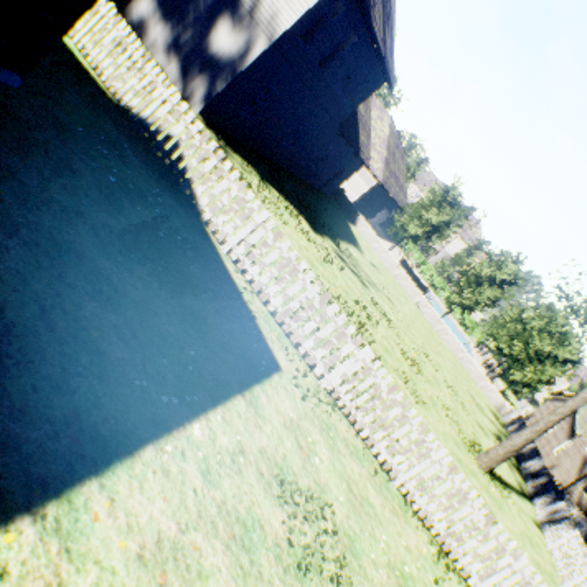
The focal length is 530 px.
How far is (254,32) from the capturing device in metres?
17.8

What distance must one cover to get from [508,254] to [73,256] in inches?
1450

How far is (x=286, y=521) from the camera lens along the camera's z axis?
265 inches

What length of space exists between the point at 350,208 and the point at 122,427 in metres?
35.1

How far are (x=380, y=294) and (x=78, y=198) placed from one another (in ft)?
66.3

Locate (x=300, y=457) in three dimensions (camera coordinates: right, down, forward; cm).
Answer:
(13, 251, 818)

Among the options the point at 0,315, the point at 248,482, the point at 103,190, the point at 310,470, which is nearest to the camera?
the point at 0,315

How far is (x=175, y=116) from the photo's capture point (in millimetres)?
11662

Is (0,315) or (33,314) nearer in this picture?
(0,315)

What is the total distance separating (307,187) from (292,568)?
26.4 meters

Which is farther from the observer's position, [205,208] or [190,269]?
[205,208]

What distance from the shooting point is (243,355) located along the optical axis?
889 centimetres

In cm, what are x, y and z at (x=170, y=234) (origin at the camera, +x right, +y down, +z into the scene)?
(-217, -106, 955)

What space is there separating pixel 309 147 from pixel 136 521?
24.9 m

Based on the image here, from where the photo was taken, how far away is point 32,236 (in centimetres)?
638

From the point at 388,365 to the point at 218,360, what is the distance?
1036 centimetres

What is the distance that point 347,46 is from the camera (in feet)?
69.6

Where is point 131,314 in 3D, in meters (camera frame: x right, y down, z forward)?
(-2.08, 0.25, 6.99)

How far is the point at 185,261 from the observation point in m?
9.32

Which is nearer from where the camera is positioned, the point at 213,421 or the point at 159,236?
the point at 213,421

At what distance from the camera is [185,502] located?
553cm

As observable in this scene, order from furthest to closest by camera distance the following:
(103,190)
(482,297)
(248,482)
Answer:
(482,297)
(103,190)
(248,482)

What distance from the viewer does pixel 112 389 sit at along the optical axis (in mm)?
5763
